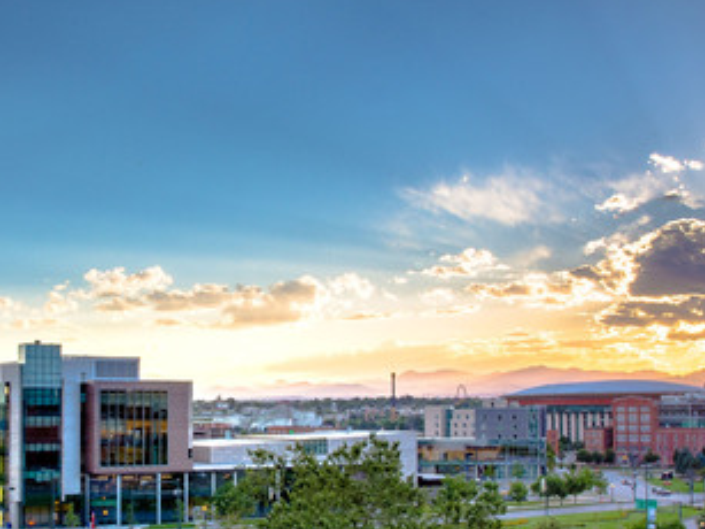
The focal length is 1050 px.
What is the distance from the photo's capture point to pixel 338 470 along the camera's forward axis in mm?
38561

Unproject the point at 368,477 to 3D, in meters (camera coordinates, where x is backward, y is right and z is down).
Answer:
(-38.00, 0.55, 7.68)

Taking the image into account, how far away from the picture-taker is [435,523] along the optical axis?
38375mm

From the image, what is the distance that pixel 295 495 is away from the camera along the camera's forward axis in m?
38.6

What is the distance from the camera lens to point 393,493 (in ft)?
122

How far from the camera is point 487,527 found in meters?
38.5

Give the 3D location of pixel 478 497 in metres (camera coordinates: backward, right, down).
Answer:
(-39.81, 4.66, 8.74)

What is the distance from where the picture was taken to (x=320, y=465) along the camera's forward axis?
129 feet

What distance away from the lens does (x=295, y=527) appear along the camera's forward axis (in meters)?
36.6

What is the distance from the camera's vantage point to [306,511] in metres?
36.5

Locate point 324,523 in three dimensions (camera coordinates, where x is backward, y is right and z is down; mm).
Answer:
(-35930, -963, 8854)

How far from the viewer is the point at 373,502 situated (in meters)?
37.3
